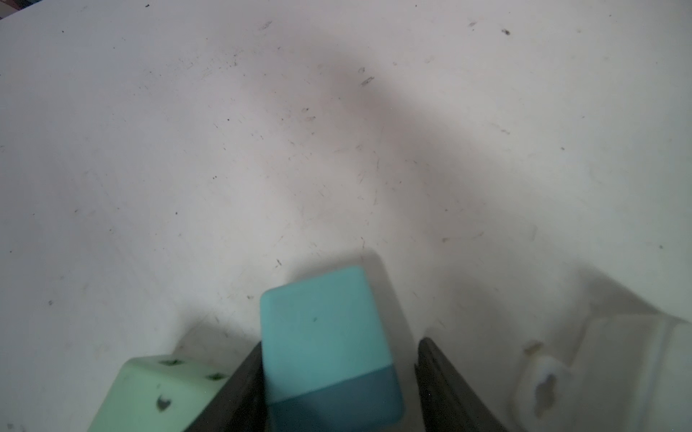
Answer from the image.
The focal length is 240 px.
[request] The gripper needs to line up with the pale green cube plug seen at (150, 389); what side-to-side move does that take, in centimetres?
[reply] 6.0 centimetres to the left
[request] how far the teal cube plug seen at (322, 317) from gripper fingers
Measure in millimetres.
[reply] about 23 millimetres
